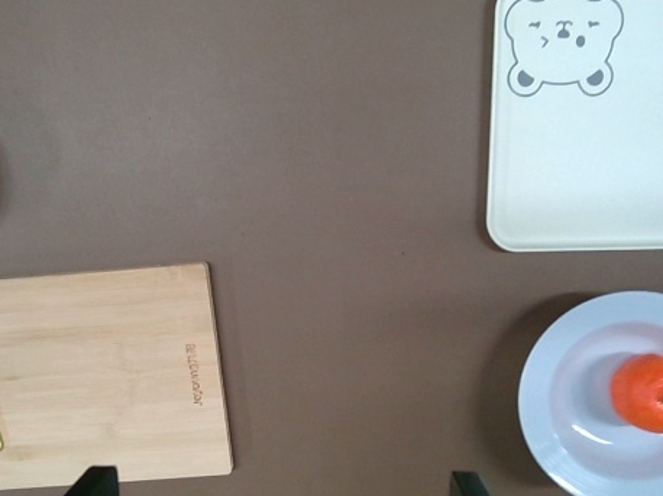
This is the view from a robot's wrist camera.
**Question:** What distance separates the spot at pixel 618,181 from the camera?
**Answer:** 0.585 m

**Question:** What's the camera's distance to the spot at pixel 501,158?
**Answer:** 0.577 m

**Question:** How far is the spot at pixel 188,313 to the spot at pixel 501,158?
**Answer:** 0.357 m

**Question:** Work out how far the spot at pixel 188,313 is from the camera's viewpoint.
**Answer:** 0.578 m

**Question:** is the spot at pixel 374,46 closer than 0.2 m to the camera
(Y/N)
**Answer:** N

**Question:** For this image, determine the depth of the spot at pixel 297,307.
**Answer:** 0.593 m

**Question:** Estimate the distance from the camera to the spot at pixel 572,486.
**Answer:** 0.610 m

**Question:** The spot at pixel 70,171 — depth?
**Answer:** 0.568 m

